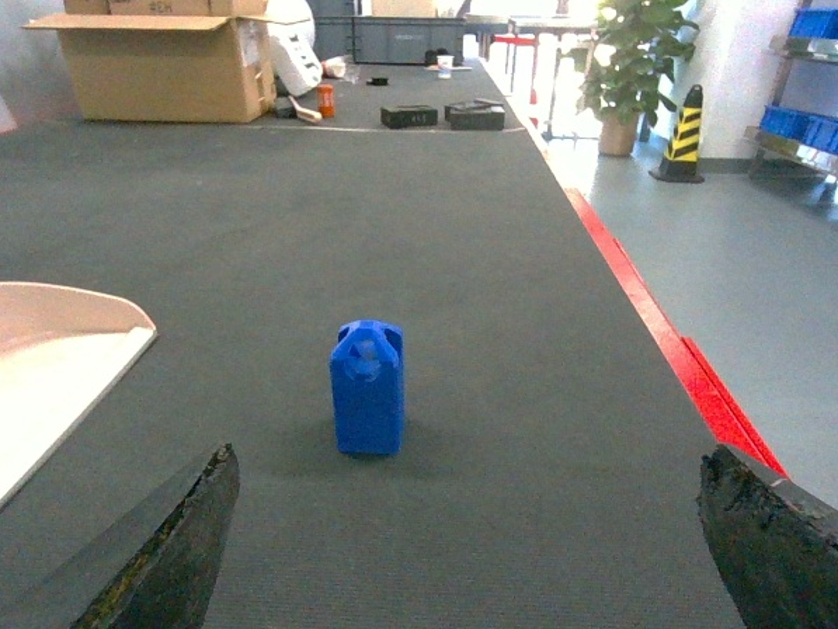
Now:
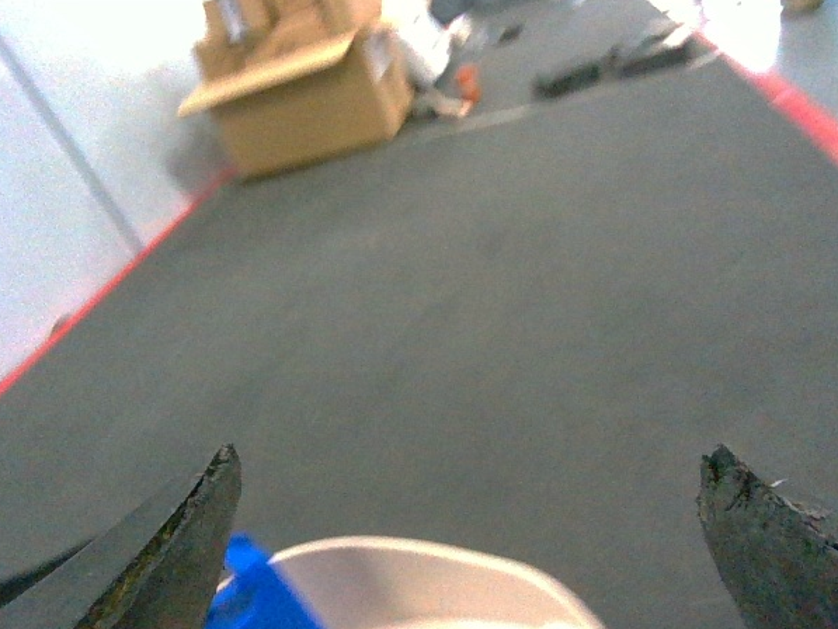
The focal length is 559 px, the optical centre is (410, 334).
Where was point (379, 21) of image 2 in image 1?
[258, 18]
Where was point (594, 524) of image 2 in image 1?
[307, 355]
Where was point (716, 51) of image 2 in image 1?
[523, 128]
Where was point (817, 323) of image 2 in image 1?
[513, 275]
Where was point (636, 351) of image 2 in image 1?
[385, 273]
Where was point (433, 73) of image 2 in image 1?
[300, 84]
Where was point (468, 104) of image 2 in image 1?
[322, 115]
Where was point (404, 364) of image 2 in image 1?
[193, 258]
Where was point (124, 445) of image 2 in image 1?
out of view
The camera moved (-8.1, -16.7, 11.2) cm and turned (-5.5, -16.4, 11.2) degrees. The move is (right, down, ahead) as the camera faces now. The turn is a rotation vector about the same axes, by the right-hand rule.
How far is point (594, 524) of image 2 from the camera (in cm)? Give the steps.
Match in image 1: (307, 355)
Lens distortion: small
Without the rotation = (307, 355) rotated by (5.5, 16.4, -11.2) degrees = (468, 305)
Shift in y = 305 - 524 = -219 px
Pixels from centre = 305 - 334 = -29 px
Depth = (focal length · move down - pixels from centre · move ahead) / shift = (559 · (-16.7) - (-29) · 11.2) / (-219) = (-9335.3 - (-324.8)) / (-219) = -9010.5 / (-219) = 41.1 cm
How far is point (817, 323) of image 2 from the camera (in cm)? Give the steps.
Match in image 1: (513, 275)
Lens distortion: small
Without the rotation = (513, 275) rotated by (5.5, 16.4, -11.2) degrees = (674, 173)
Shift in y = 173 - 323 = -150 px
Pixels from centre = 173 - 334 = -161 px
Depth = (focal length · move down - pixels from centre · move ahead) / shift = (559 · (-16.7) - (-161) · 11.2) / (-150) = (-9335.3 - (-1803.2)) / (-150) = -7532.1 / (-150) = 50.2 cm
